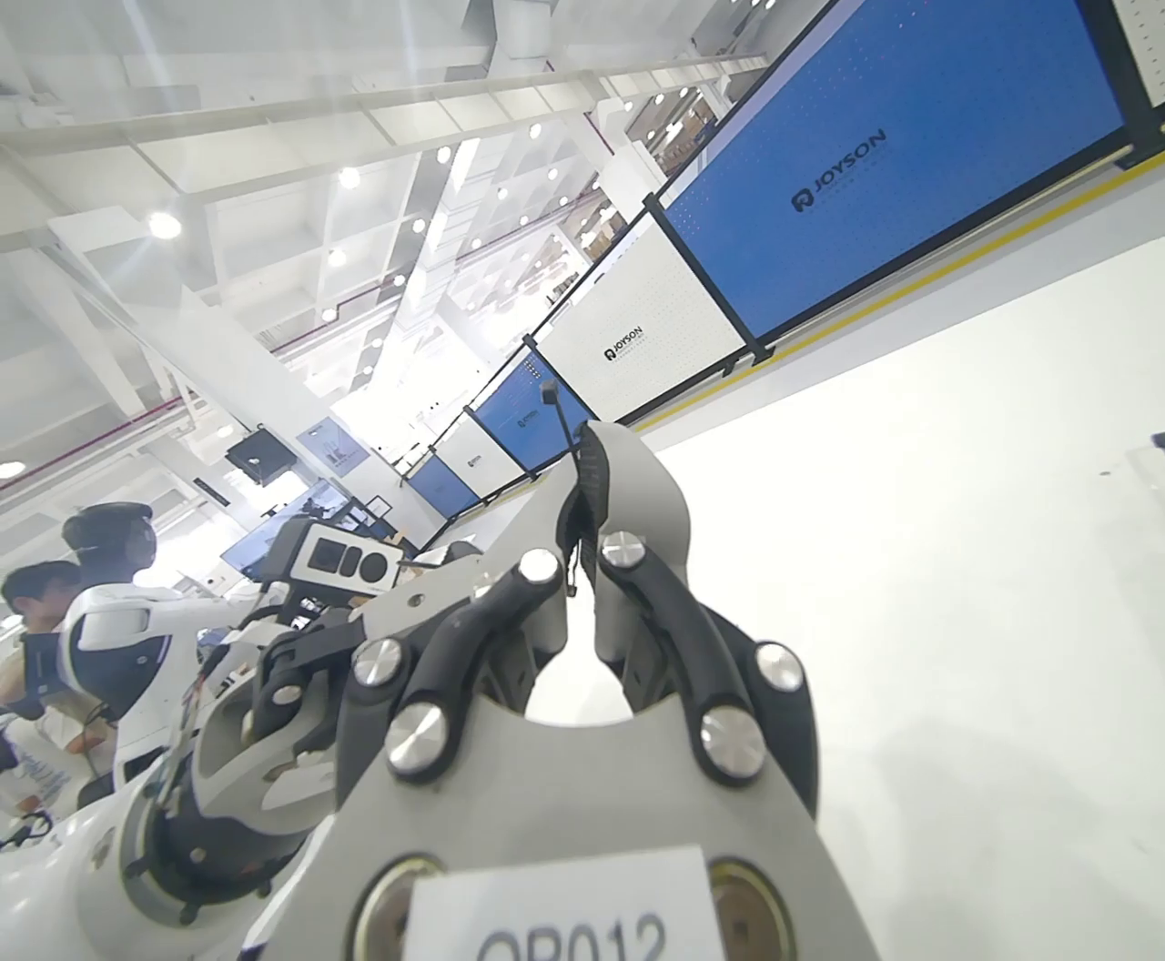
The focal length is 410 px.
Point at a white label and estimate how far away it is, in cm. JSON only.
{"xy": [644, 905], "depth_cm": 4.4}
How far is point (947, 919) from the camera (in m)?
0.132
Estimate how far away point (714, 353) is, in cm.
262.8
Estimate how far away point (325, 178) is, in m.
3.315
